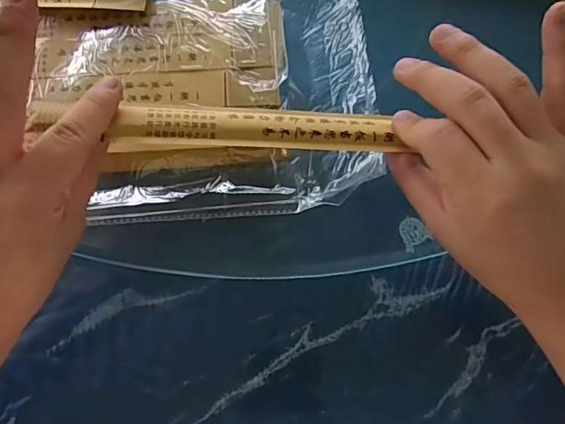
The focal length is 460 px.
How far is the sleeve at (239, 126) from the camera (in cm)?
25.8
